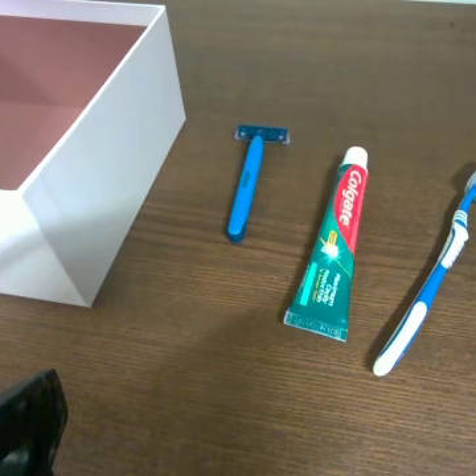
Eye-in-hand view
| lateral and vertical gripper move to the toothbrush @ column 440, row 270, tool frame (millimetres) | right: 99 and down: 51 |
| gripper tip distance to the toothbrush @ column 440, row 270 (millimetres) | 186 |
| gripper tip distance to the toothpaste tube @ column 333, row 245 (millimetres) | 166 |
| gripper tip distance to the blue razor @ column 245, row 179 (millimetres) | 217 |
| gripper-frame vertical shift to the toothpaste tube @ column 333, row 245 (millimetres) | down: 39 |
